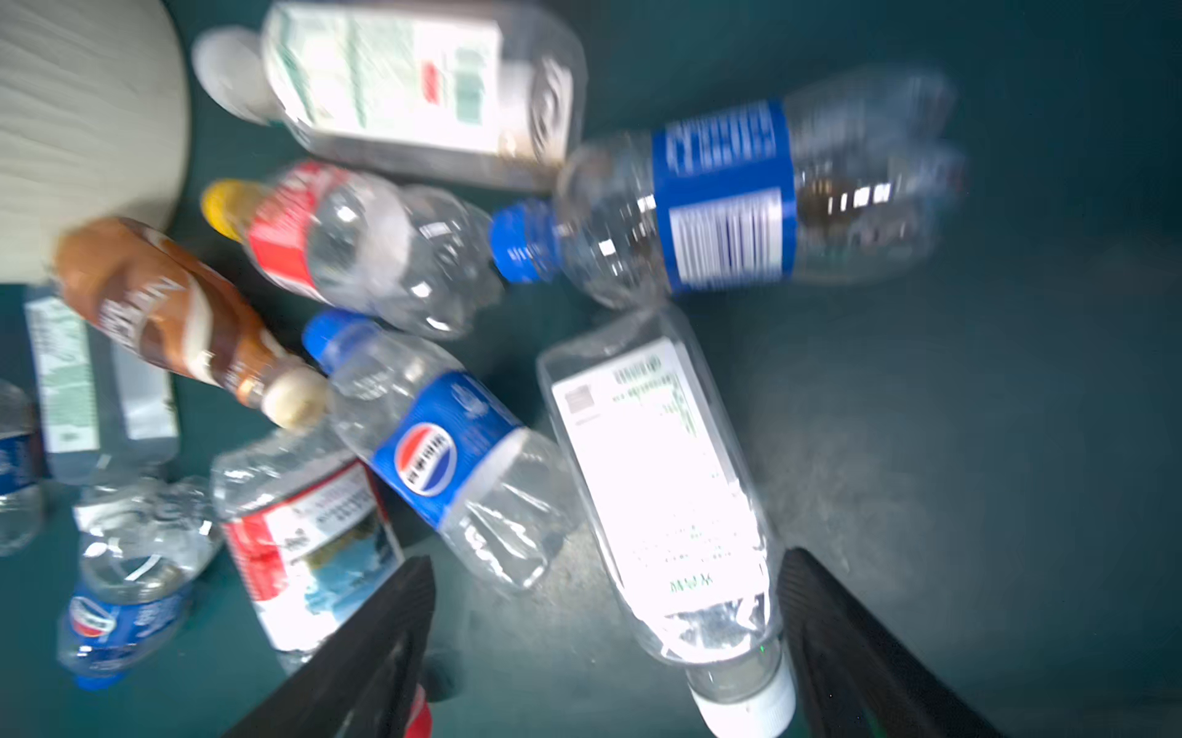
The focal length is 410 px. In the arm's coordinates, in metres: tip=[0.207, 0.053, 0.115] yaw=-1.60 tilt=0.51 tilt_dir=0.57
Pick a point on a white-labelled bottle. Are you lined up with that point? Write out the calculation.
White-labelled bottle: at (653, 486)
Spot straight below the gripper: (634, 482)
Offset right in the image: about 0.007 m
Offset up in the image: about -0.001 m
Image right, in the arm's axes = (cos(yaw), sin(yaw)) = (cos(-1.60), sin(-1.60)) = (-0.029, -1.000)
Image up, in the arm's axes = (-sin(yaw), cos(yaw)) = (1.000, -0.029)
Move = offset right * image right + offset up * image up = 0.007 * (-0.029, -1.000) + (-0.001) * (1.000, -0.029) = (-0.001, -0.007) m
New position = tip + move = (0.207, 0.053) + (-0.001, -0.007) = (0.206, 0.046) m
Distance to move = sqrt((-0.001)^2 + (-0.007)^2) = 0.007 m
Lined up (within 0.02 m)? 0.007 < 0.02, so yes
